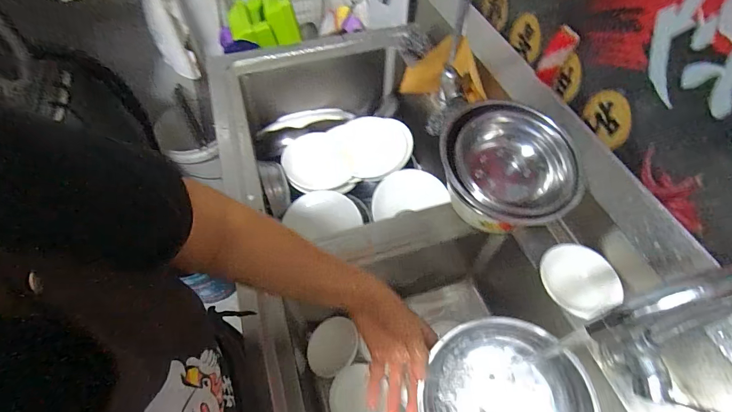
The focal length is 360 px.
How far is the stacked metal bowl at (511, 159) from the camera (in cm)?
59.7
